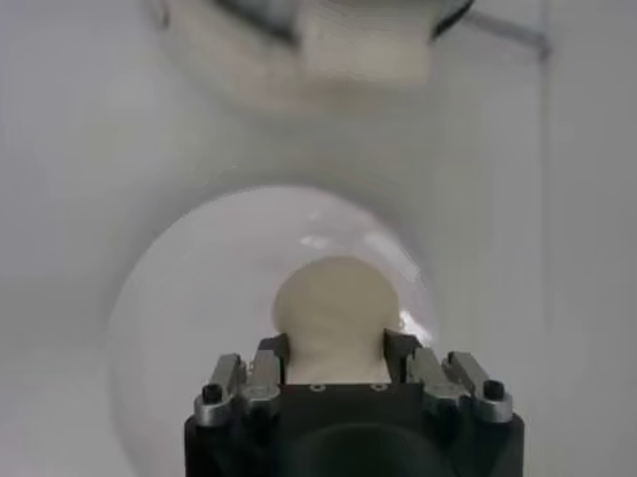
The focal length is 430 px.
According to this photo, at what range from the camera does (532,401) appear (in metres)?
0.496

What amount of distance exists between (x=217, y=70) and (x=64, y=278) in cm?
21.7

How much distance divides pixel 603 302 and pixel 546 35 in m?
0.347

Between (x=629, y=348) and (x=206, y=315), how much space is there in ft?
1.741

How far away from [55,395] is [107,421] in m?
0.047

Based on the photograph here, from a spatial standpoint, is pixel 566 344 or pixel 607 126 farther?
pixel 607 126

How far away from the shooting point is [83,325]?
361mm

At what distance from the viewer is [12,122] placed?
1.177 ft

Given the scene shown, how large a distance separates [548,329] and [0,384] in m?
0.559

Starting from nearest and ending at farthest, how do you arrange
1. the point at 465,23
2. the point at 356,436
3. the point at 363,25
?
the point at 356,436, the point at 363,25, the point at 465,23

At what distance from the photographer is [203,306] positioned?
0.386 meters

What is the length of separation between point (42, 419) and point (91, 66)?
1.002 ft

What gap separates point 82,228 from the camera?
368 mm

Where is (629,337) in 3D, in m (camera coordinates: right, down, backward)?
(0.402, 0.128, -0.544)

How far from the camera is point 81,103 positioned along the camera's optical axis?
0.376 metres

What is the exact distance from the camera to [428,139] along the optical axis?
0.480m

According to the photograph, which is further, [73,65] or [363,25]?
[73,65]

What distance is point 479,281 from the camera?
48.5 cm

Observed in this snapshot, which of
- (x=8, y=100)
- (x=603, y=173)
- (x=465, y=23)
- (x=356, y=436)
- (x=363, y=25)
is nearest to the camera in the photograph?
(x=356, y=436)

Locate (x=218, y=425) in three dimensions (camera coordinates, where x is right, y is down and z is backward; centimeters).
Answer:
(-3.4, 6.3, -14.2)

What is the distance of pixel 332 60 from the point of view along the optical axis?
0.240m

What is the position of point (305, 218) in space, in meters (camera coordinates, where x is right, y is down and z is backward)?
(-0.013, -0.019, -0.411)

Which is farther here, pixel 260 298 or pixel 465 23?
pixel 465 23
